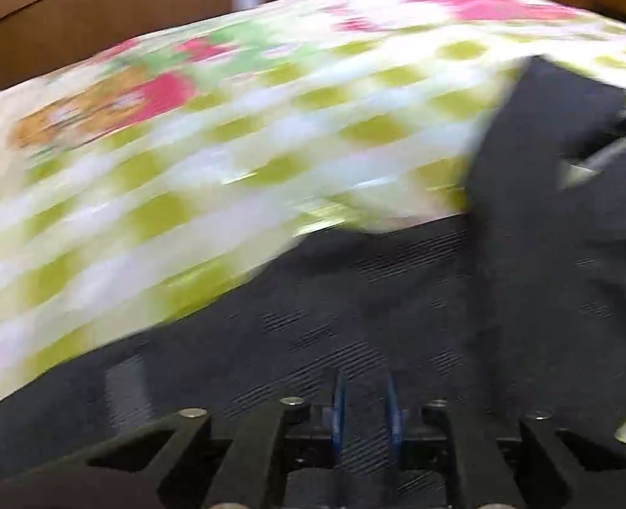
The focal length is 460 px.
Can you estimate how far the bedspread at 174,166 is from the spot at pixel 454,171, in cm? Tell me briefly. Approximately 26.6 cm.
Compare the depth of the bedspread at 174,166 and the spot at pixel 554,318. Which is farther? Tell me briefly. I'd go with the bedspread at 174,166.
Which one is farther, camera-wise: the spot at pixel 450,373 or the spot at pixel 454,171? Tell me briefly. That's the spot at pixel 454,171.
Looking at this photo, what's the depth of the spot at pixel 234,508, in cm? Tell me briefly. About 6.1 cm from the camera.
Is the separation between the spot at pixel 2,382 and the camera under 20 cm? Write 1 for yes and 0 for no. 0
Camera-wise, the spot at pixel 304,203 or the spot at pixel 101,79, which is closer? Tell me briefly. The spot at pixel 304,203 is in front.
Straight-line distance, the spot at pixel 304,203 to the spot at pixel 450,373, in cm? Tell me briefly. I'd say 18.0 cm.
